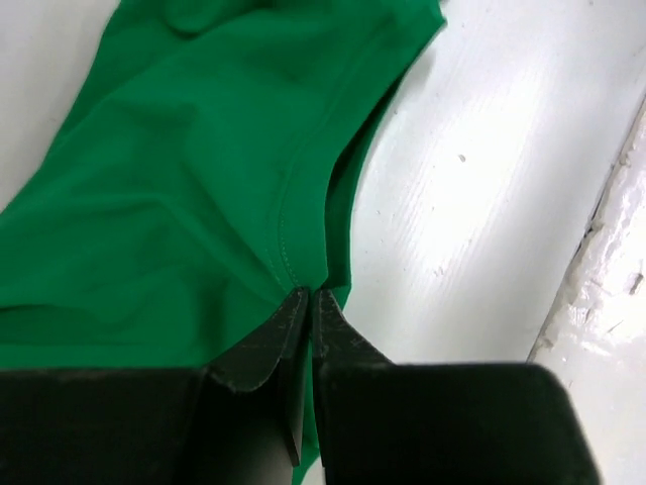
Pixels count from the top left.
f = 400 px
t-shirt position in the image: (182, 182)
